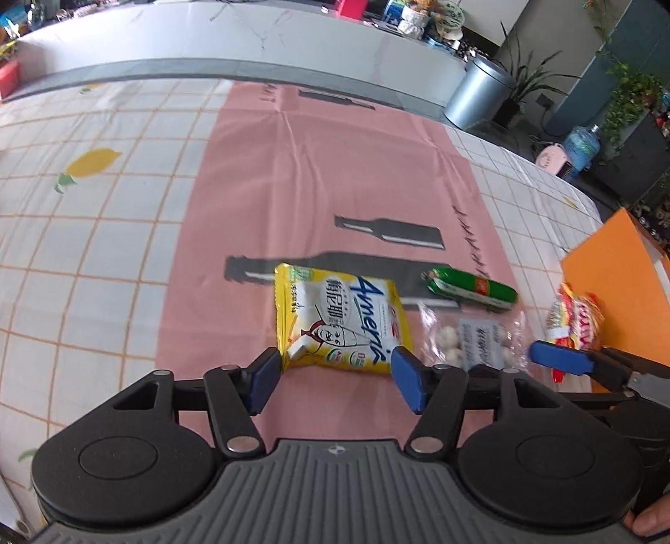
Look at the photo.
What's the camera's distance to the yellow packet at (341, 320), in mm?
180 mm

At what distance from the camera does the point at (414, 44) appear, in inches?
47.5 in

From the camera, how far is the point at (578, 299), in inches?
8.6 in

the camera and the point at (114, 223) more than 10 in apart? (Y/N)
N

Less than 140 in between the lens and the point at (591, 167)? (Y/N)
Y

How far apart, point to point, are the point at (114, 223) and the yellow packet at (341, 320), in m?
0.177 m

